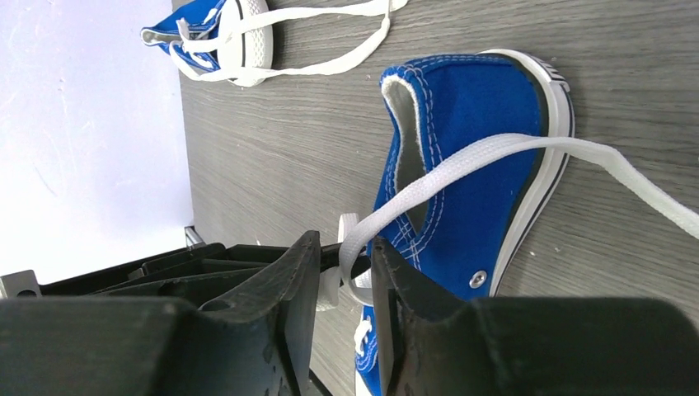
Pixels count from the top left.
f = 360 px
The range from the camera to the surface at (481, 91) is 12 centimetres.
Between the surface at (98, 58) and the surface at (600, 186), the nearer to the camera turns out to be the surface at (600, 186).
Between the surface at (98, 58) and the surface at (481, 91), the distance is 71 centimetres.
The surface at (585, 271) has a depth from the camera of 15 centimetres.
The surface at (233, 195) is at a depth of 50 centimetres.
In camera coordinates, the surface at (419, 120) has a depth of 11 centimetres.
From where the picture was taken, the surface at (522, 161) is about 13 centimetres away.
